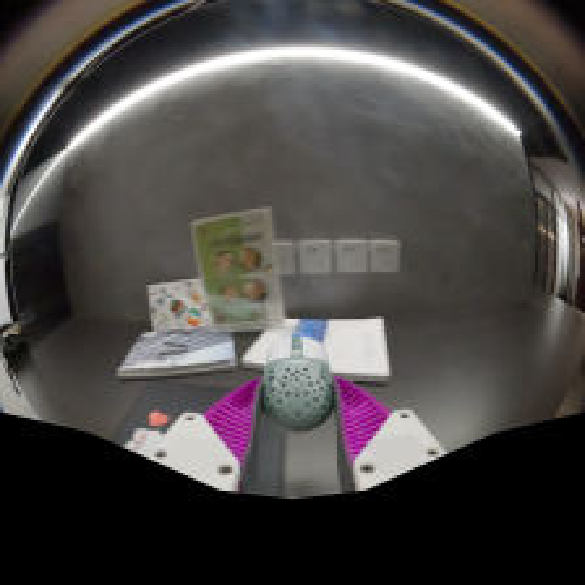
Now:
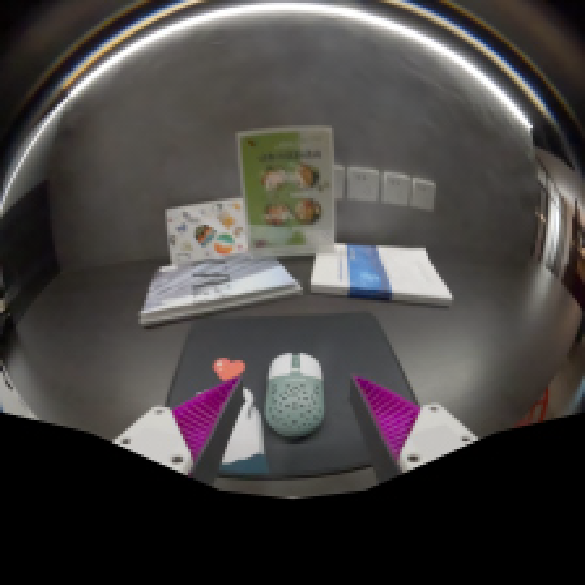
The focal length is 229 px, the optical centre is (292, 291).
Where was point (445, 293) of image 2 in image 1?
[382, 369]
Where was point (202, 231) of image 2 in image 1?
[175, 305]
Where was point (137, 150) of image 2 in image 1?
[125, 228]
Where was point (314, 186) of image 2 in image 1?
[258, 268]
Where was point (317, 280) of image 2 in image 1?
[248, 358]
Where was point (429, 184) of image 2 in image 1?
[391, 243]
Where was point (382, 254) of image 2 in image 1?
[331, 327]
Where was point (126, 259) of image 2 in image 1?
[124, 319]
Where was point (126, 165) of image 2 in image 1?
[118, 240]
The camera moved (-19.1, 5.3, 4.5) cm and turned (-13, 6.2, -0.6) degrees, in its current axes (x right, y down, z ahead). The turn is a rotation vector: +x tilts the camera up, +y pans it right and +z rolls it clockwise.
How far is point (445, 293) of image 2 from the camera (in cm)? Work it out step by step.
Same point in image 1: (382, 369)
Lens distortion: too large to triangulate
Depth by eye ≈ 39.3 cm
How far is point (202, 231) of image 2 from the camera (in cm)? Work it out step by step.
Same point in image 1: (175, 305)
Lens distortion: too large to triangulate
Depth by eye ≈ 54.1 cm
